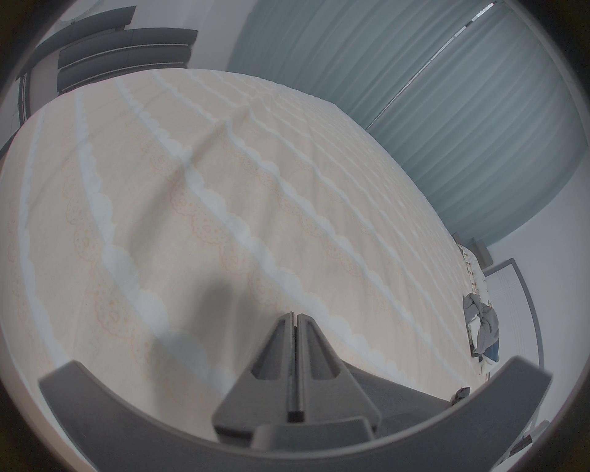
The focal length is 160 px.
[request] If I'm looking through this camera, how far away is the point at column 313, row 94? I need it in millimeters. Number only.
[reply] 1128
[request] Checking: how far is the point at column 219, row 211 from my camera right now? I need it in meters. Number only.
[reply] 0.112
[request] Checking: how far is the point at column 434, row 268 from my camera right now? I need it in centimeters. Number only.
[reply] 30.8
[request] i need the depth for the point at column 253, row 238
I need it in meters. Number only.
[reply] 0.117
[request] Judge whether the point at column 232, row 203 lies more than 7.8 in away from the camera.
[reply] no
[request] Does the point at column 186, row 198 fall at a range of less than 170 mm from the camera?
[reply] yes
